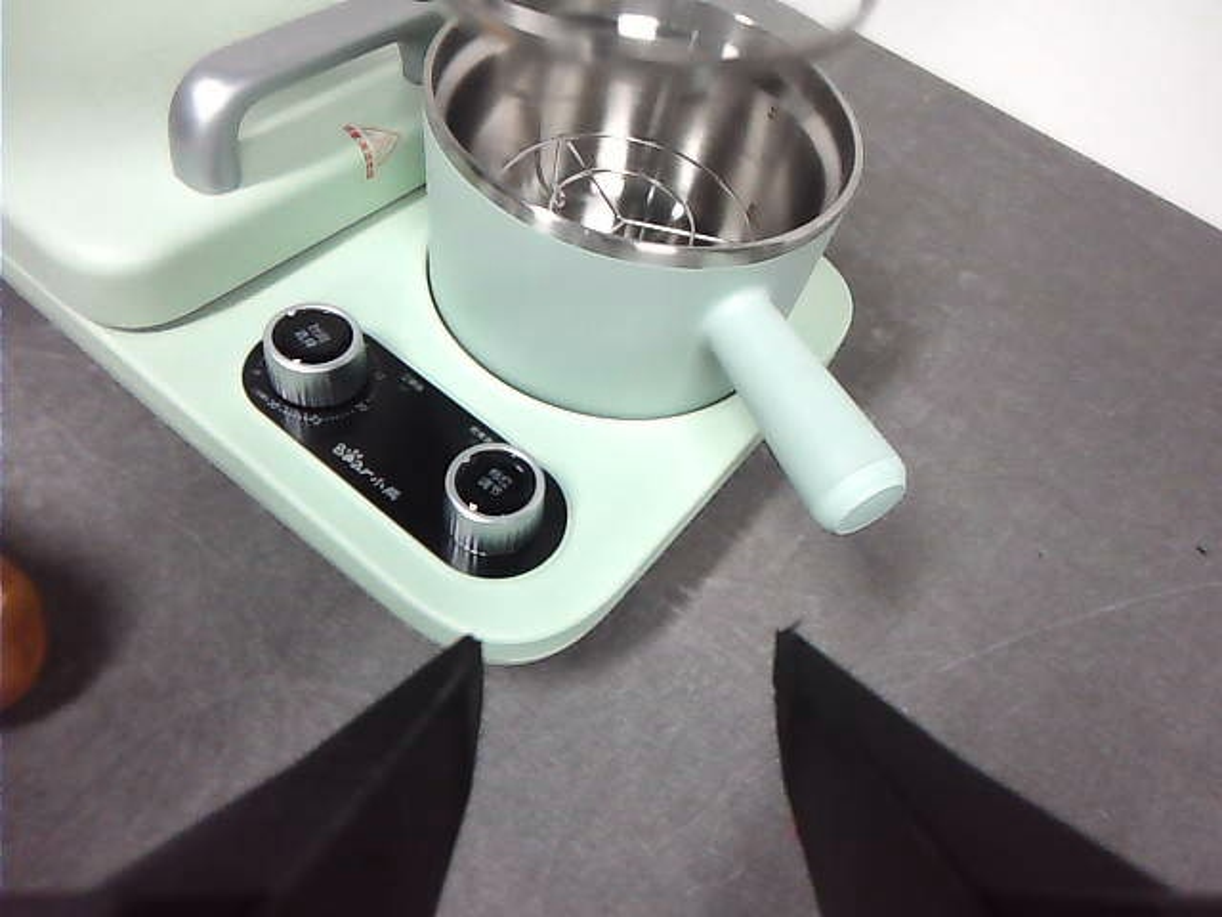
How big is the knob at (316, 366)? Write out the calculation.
True span ≈ 3.7 cm
Endpoints: (316, 304), (316, 407)
Apparent span = 407 - 304 = 103 px
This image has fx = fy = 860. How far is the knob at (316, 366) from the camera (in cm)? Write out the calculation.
Distance from the camera = focal length × true span / apparent span = 860 × 3.7 / 103 = 30.9 cm
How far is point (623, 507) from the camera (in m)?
0.309
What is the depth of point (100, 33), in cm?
35.1
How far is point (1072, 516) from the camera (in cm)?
41.9
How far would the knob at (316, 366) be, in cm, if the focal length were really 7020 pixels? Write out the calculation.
Distance from the camera = focal length × true span / apparent span = 7020 × 3.7 / 103 = 252.2 cm
